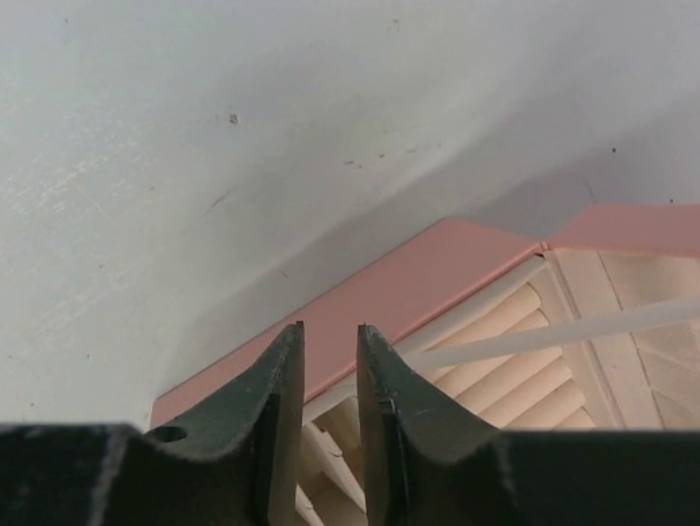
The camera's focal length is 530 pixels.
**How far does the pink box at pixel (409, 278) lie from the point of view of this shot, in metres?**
It's 0.226 metres away.

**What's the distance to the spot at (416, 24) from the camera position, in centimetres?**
Somewhere near 24.5 centimetres.

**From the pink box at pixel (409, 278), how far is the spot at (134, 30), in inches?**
Roughly 6.0 inches in a straight line.

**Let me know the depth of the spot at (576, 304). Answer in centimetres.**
Around 20.7 centimetres.

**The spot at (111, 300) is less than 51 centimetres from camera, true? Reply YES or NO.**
YES

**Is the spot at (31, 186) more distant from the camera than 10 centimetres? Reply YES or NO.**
YES

